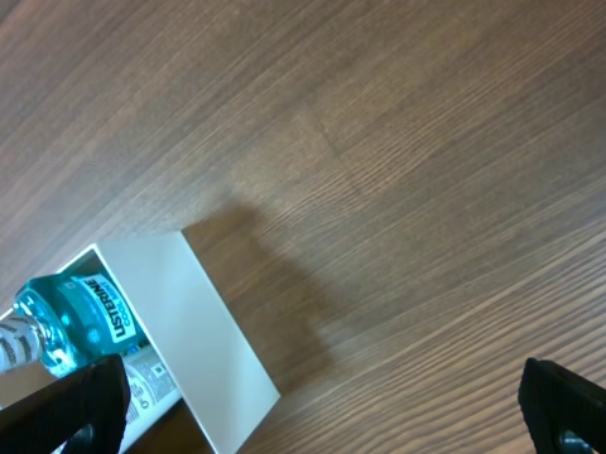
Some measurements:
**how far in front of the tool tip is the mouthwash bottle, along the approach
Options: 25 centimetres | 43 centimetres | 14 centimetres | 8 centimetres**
14 centimetres

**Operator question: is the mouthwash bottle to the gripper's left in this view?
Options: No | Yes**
Yes

